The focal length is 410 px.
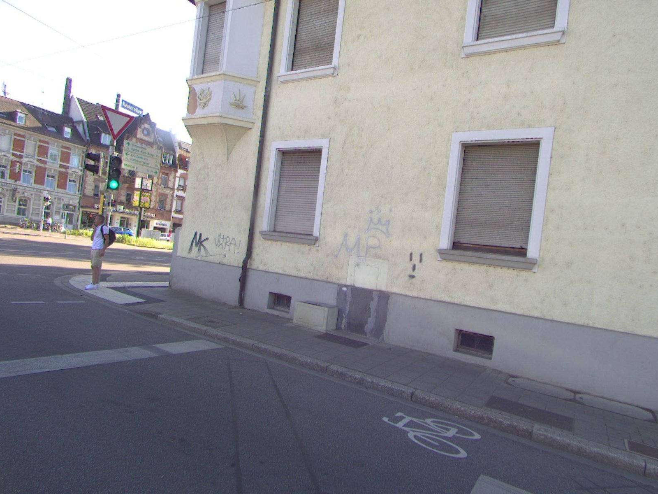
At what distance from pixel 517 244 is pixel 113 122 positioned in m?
9.65

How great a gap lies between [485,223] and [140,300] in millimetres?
7233

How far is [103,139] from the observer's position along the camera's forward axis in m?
62.8

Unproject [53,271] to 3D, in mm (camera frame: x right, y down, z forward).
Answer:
(-8148, 692, 12276)

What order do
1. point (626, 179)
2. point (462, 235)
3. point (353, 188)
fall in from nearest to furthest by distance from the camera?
point (626, 179) < point (462, 235) < point (353, 188)

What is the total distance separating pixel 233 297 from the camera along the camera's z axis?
9.26 m

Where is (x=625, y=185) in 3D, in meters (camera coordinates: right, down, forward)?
(4.07, -0.80, 5.46)

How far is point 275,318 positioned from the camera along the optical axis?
822 centimetres

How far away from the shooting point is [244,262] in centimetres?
896

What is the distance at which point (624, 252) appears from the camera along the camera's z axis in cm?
542

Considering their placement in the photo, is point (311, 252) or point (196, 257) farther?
point (196, 257)

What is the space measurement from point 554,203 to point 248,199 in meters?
6.20

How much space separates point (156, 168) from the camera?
11279 mm

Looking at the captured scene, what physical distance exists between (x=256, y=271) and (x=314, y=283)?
1582 mm

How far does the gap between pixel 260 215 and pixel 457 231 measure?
14.1 feet

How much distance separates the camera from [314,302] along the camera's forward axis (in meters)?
7.92

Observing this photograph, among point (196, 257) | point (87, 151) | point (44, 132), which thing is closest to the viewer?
point (196, 257)

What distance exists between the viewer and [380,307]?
7252mm

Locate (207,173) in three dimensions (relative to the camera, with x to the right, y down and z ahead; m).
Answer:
(-3.00, -1.75, 10.15)

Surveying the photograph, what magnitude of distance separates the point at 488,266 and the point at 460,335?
3.86 feet

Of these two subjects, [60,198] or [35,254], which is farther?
[60,198]

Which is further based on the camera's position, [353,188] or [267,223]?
[267,223]

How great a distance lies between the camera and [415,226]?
7066mm
